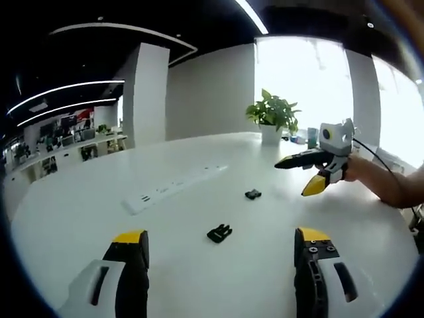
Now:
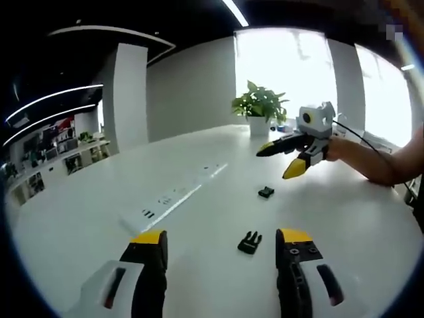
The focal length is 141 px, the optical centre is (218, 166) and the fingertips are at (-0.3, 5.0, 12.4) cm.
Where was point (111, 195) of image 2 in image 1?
[119, 182]
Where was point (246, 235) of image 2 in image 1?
[219, 226]
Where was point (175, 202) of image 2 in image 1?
[171, 192]
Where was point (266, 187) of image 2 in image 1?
[255, 189]
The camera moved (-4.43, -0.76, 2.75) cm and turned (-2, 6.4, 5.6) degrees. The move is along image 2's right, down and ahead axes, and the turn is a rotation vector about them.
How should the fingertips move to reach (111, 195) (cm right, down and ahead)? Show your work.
Same point in image 1: (119, 182)
Lens distortion: too large to triangulate
Depth ≈ 23.6 cm
Right of the camera ≈ -23.3 cm
Down from the camera ≈ 6.4 cm
From the fingertips = (right, down, depth) - fingertips = (-23.3, 6.4, 23.6) - (-0.3, 5.0, 12.4) = (-23.0, 1.4, 11.2) cm
Between the fingers? no
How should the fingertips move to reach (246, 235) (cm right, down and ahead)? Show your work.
Same point in image 1: (219, 226)
Lens distortion: too large to triangulate
Depth ≈ 15.3 cm
Right of the camera ≈ 3.4 cm
Down from the camera ≈ 8.3 cm
From the fingertips = (right, down, depth) - fingertips = (3.4, 8.3, 15.3) - (-0.3, 5.0, 12.4) = (3.7, 3.3, 2.9) cm
Between the fingers? no
